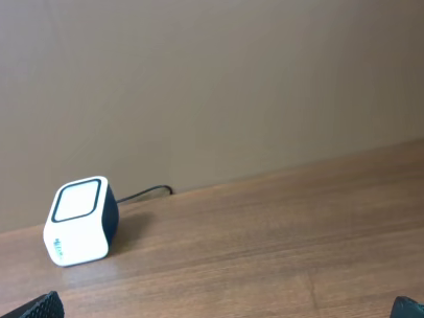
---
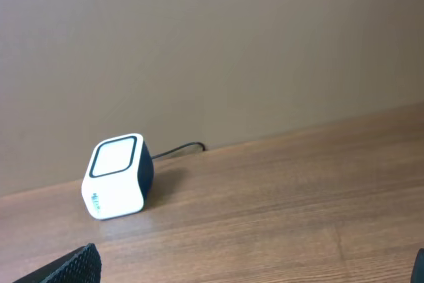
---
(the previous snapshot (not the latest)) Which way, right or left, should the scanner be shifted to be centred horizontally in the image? Right
